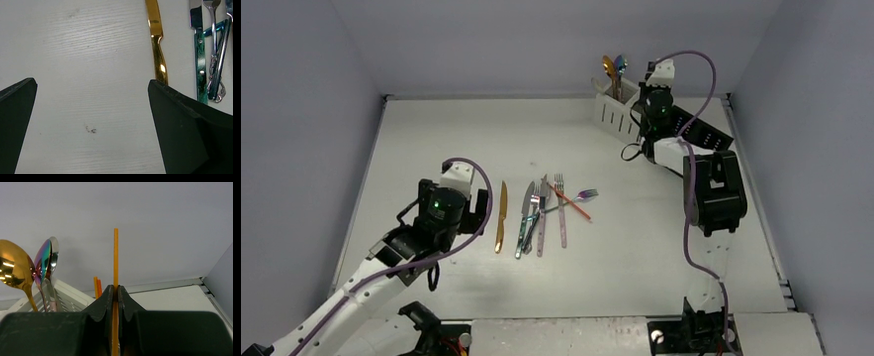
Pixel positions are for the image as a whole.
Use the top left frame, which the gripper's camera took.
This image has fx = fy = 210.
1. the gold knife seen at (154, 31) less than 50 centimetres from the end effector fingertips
yes
